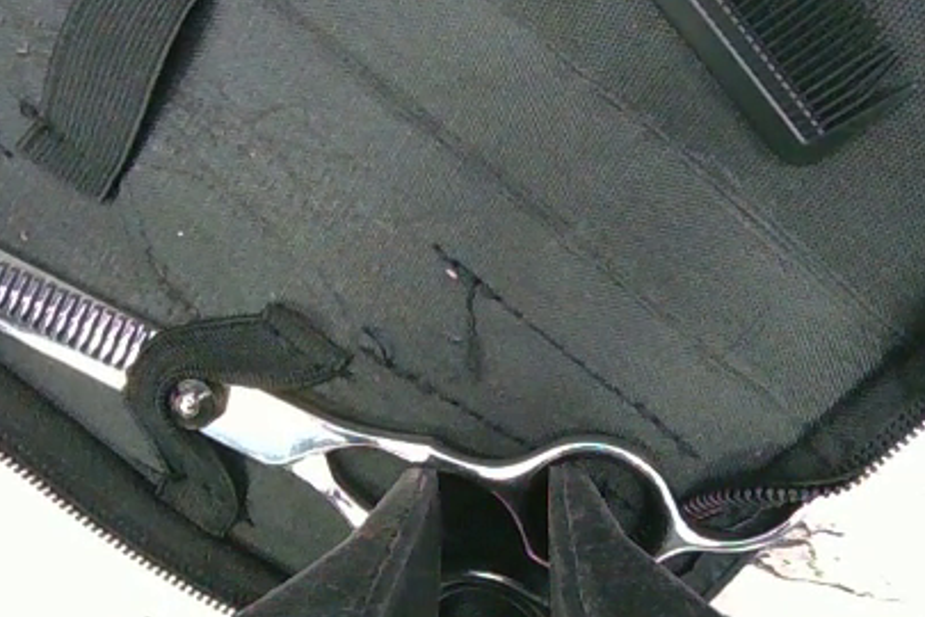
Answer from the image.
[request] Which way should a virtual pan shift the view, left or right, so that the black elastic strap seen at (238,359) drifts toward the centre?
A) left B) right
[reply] A) left
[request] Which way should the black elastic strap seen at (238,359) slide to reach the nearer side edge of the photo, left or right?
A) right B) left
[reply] B) left
